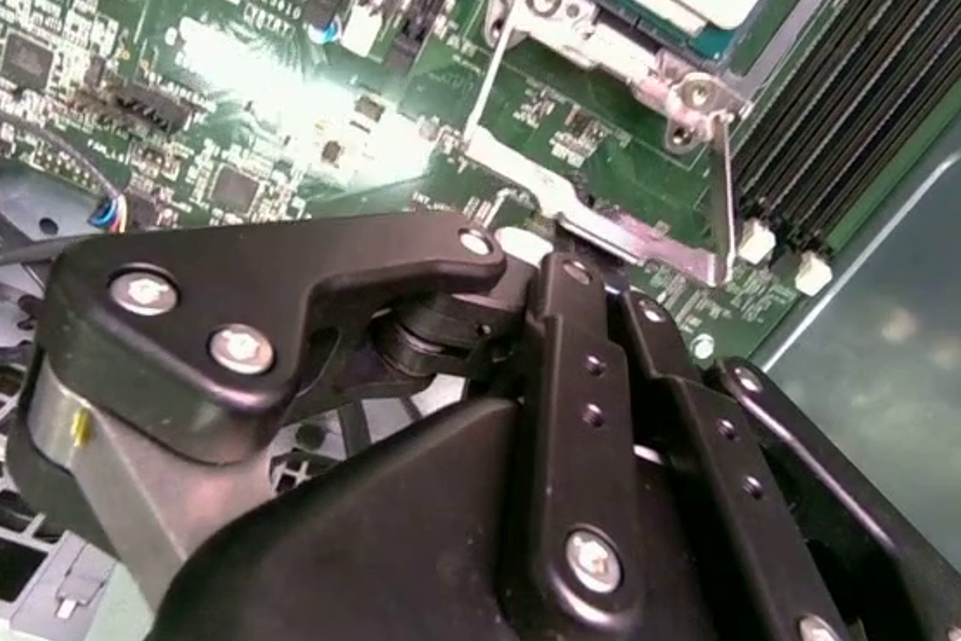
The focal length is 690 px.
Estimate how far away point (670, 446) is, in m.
0.094
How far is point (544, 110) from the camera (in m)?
0.184
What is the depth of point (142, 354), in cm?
6.4
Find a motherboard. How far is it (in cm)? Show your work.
Pixel: (683, 71)
Endpoints: (4, 112), (958, 112)
Span in the image = 958 - 4 = 954 px
Actual span ≈ 25.6 cm
Distance from the camera = focal length × actual span / span in the image = 690 × 25.6 / 954 = 18.5 cm
